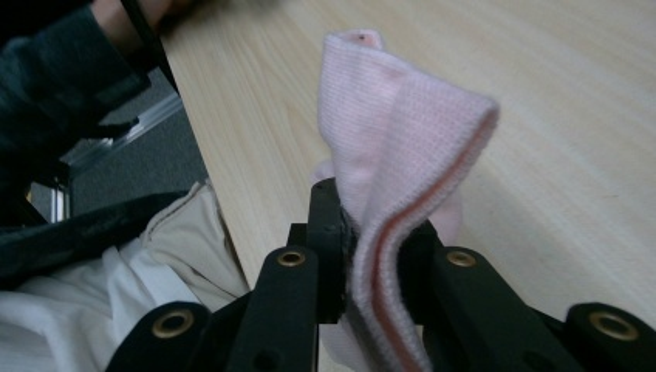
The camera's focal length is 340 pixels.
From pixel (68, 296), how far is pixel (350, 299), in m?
~0.271 meters
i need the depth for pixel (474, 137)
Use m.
~0.064 meters
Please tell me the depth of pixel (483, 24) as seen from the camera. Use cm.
~20.1 centimeters
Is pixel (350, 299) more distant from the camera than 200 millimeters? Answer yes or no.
no
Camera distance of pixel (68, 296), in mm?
~254 millimeters
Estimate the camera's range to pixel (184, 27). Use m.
~0.312 meters
